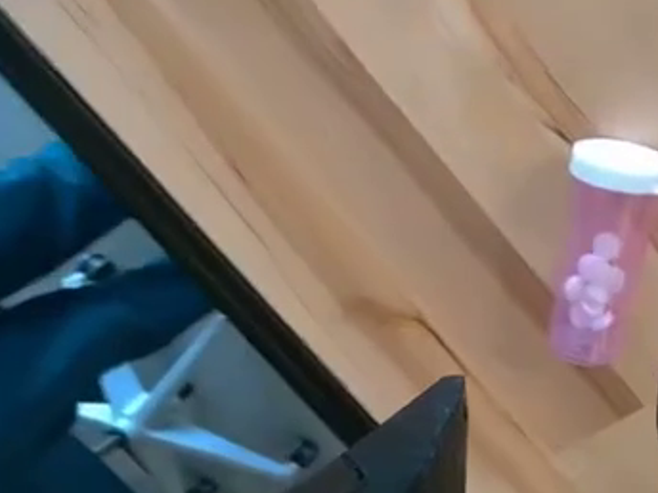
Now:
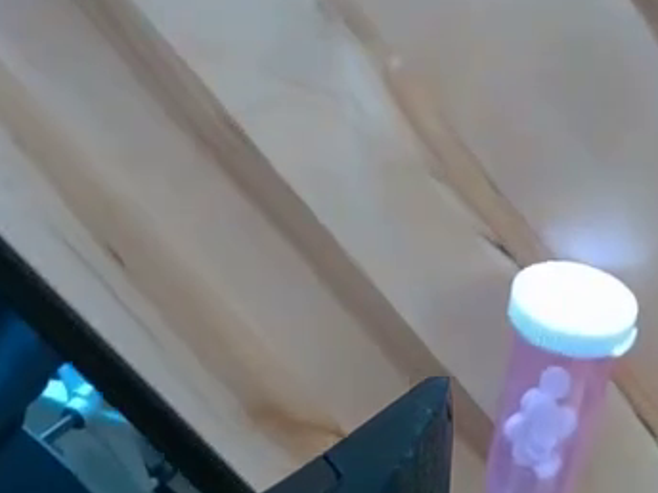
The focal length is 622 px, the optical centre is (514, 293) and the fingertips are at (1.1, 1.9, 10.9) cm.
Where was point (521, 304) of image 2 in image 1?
[580, 159]
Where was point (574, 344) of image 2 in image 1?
[623, 184]
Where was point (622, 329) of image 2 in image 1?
out of view
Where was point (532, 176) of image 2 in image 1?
[584, 70]
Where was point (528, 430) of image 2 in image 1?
[585, 289]
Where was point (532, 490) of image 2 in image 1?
[590, 339]
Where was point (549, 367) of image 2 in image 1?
[600, 234]
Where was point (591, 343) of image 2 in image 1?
[637, 182]
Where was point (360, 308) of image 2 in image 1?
[443, 198]
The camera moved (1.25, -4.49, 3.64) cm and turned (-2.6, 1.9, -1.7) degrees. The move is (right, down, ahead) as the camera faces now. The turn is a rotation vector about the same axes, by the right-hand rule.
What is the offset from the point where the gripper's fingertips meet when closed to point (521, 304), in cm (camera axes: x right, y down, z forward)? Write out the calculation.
Same point in image 1: (580, 159)
Lens distortion: small
Corrected for the turn = (580, 159) rotated by (2.6, -1.9, 1.7) degrees = (564, 131)
Disparity in y = 131 - 304 = -173 px
Pixels from centre = 131 - 293 = -162 px
Depth = (focal length × move down - pixels from centre × move ahead) / disparity = (622 × (-4.49) - (-162) × 3.64) / (-173) = (-2792.78 - (-589.68)) / (-173) = -2203.1 / (-173) = 12.7 cm
Right of the camera = (x - centre x) × depth / focal length = (521 - 514) × 12.7 / 622 = 0.1 cm
Down from the camera = (y - centre y) × depth / focal length = (304 - 293) × 12.7 / 622 = 0.2 cm
From the fingertips = (right, down, depth) - fingertips = (0.1, 0.2, 12.7) - (1.1, 1.9, 10.9) = (-1.0, -1.7, 1.8) cm
Would closing now pinch that exact spot? no
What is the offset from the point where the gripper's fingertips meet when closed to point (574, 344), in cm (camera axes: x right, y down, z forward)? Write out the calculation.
Same point in image 1: (623, 184)
Lens distortion: small
Corrected for the turn = (623, 184) rotated by (2.6, -1.9, 1.7) degrees = (606, 158)
Disparity in y = 158 - 344 = -186 px
Pixels from centre = 158 - 293 = -135 px
Depth = (focal length × move down - pixels from centre × move ahead) / disparity = (622 × (-4.49) - (-135) × 3.64) / (-186) = (-2792.78 - (-491.4)) / (-186) = -2301.38 / (-186) = 12.4 cm
Right of the camera = (x - centre x) × depth / focal length = (574 - 514) × 12.4 / 622 = 1.2 cm
Down from the camera = (y - centre y) × depth / focal length = (344 - 293) × 12.4 / 622 = 1.0 cm
From the fingertips = (right, down, depth) - fingertips = (1.2, 1.0, 12.4) - (1.1, 1.9, 10.9) = (0.1, -0.9, 1.5) cm
Would closing now pinch that exact spot? no
